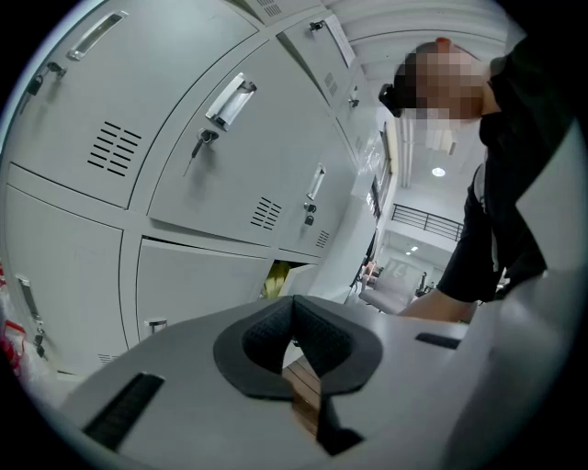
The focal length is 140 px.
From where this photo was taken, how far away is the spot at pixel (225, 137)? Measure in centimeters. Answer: Maybe 18.4 cm.
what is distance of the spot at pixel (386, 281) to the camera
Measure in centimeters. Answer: 132.1 cm.
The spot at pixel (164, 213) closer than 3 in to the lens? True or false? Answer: False.
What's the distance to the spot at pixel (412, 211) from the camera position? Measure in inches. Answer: The camera is 186.2 in from the spot at pixel (412, 211).
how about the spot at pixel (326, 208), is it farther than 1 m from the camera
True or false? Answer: False.
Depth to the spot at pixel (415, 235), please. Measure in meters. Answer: The depth is 4.594 m.
